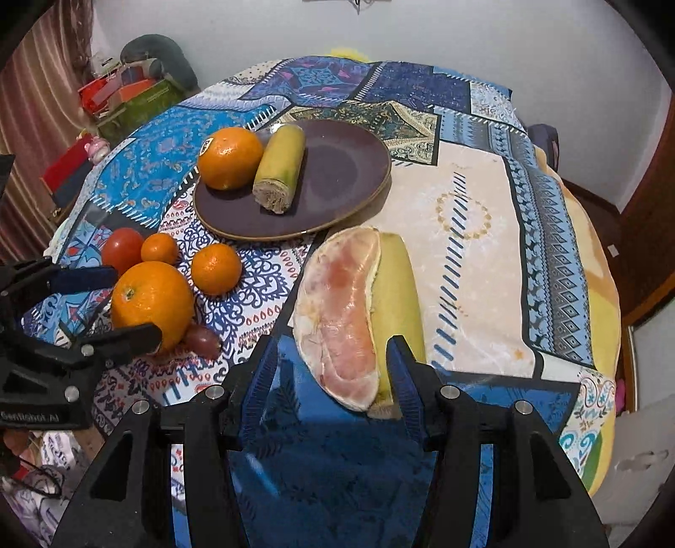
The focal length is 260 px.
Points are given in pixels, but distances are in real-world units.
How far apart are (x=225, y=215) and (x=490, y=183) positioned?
27.1 centimetres

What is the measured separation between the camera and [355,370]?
11.7cm

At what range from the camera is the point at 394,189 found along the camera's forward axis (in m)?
0.223

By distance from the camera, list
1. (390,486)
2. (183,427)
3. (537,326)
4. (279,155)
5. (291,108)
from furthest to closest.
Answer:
(291,108)
(279,155)
(537,326)
(390,486)
(183,427)

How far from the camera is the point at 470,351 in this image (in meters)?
0.139

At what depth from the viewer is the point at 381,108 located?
1.112 feet

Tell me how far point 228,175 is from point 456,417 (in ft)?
0.774

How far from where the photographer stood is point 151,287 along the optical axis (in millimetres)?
128

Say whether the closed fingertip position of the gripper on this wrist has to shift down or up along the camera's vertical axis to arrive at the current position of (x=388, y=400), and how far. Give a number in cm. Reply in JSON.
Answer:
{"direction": "down", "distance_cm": 2.1}

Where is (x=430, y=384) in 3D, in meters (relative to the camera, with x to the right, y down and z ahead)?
(0.035, 0.036, 0.080)

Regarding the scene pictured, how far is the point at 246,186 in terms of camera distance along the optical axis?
0.236 m

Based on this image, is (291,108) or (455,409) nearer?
(455,409)

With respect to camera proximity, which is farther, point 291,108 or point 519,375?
point 291,108

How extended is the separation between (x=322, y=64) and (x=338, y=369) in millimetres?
611

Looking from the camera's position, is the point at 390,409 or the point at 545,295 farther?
the point at 545,295

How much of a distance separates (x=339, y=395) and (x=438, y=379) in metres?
0.049

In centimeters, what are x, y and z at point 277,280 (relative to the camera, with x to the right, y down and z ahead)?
(-3.5, 0.1, 17.5)

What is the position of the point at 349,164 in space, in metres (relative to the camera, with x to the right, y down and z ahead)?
(0.019, -0.111, 0.236)

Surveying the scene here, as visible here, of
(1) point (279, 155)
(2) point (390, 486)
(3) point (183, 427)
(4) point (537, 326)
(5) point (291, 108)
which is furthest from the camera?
(5) point (291, 108)

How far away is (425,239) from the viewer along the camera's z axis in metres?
0.196

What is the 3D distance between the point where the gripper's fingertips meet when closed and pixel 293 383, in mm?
31

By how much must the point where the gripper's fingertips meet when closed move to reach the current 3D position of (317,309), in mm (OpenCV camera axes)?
(-8, -20, 12)

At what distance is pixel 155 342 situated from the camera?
0.383 feet

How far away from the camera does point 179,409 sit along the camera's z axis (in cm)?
6.9

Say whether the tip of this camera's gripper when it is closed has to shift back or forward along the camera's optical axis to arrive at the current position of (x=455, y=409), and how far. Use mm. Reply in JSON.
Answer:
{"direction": "back", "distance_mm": 64}

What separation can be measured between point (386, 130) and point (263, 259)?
265mm

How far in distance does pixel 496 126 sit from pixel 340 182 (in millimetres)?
332
